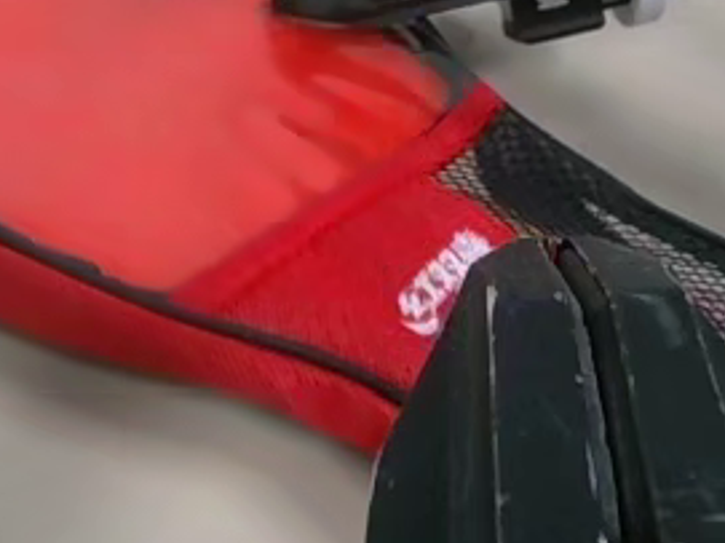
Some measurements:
Camera distance of the surface at x=635, y=496? Measure in cm.
Answer: 6.3
Please identify which of the surface at x=547, y=287 and the surface at x=124, y=354 is nearest the camera.
Answer: surface at x=547, y=287
Compare the surface at x=258, y=530 with the surface at x=169, y=140: which one is closer to the camera?
Answer: surface at x=258, y=530
Compute the norm of the vector from the surface at x=718, y=239 to the surface at x=635, y=496. Measure in cm.
Answer: 23.2
the camera and the surface at x=148, y=14 less than 50 centimetres apart?
Answer: yes
the depth at the surface at x=718, y=239? Measure in cm.
Answer: 28.0
